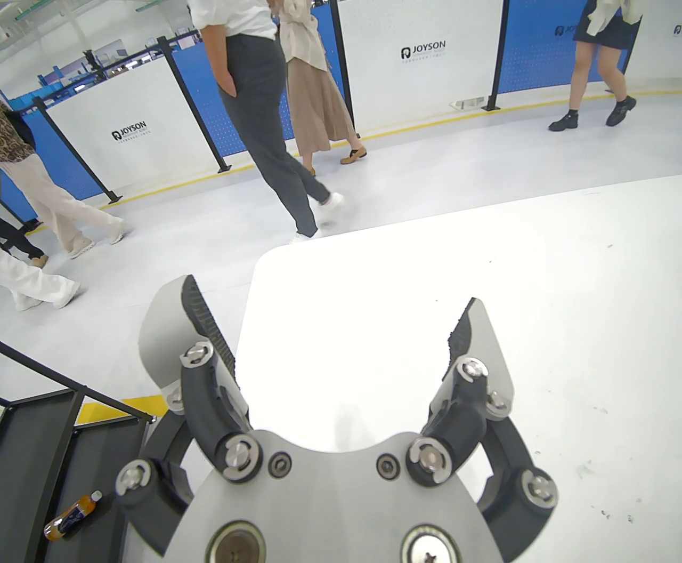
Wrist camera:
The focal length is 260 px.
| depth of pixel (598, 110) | 2.07 m |
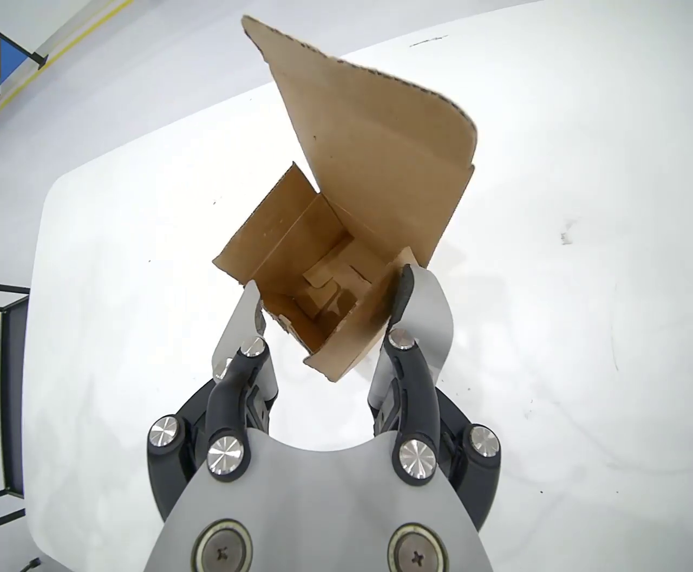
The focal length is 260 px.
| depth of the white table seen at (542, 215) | 0.18 m |
